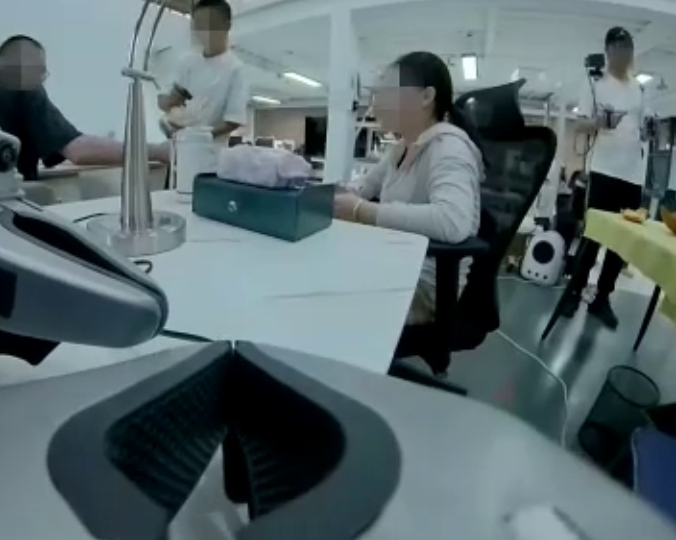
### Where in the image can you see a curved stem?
135,143

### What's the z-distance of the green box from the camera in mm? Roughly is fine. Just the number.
438

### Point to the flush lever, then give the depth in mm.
Not in frame

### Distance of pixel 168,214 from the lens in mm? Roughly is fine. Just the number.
400

